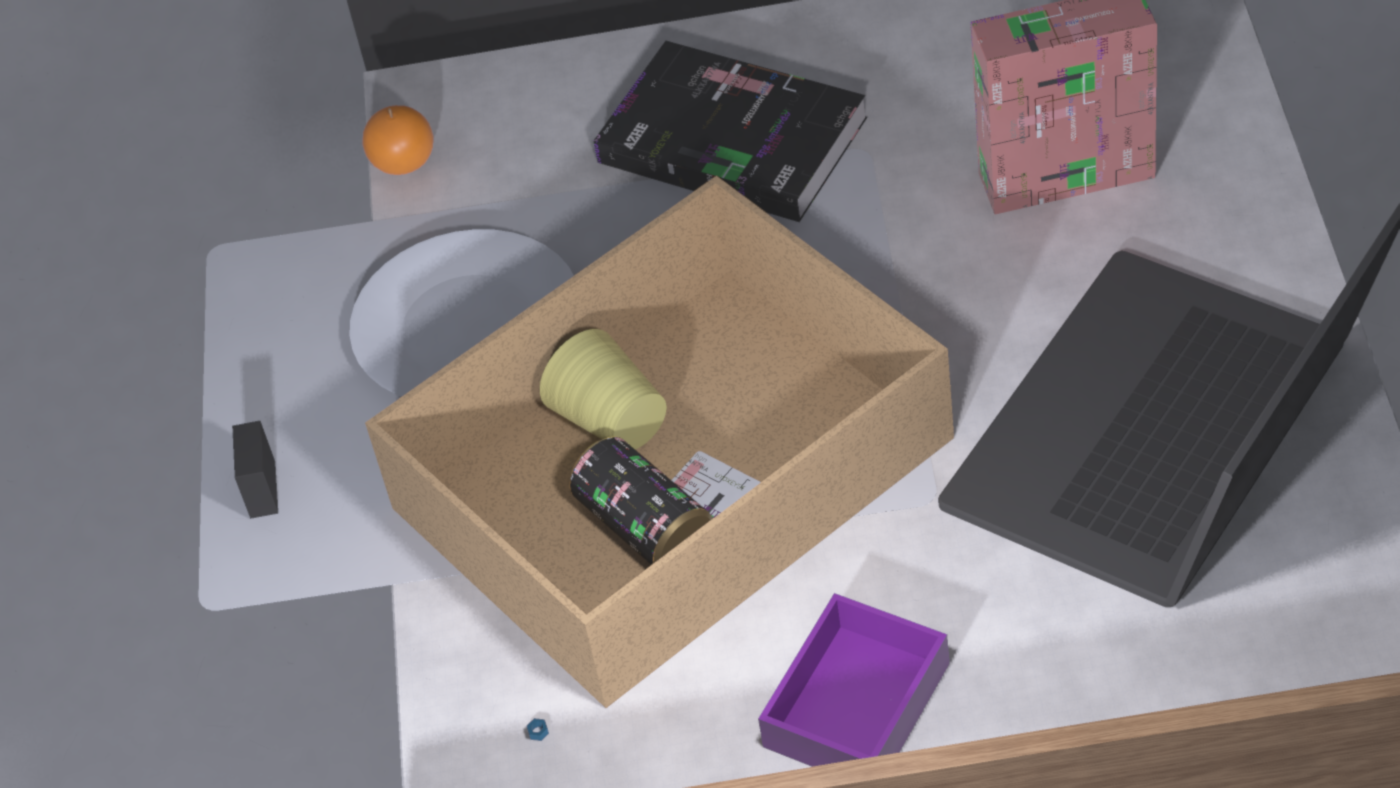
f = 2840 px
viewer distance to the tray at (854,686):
2.33m.
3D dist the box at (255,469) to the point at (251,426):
0.05m.
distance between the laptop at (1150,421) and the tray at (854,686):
0.37m.
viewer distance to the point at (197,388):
3.85m.
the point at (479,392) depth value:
2.49m.
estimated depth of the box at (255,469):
2.48m.
